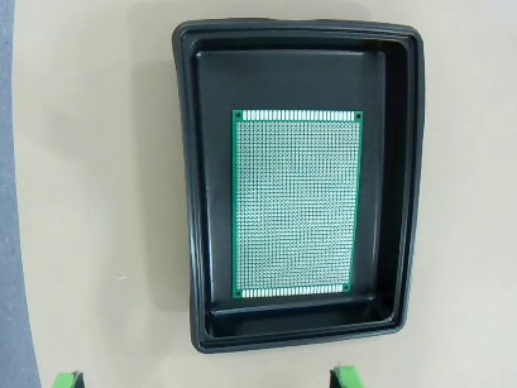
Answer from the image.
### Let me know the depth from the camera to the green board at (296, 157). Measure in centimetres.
26.4

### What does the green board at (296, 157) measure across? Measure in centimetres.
7.9

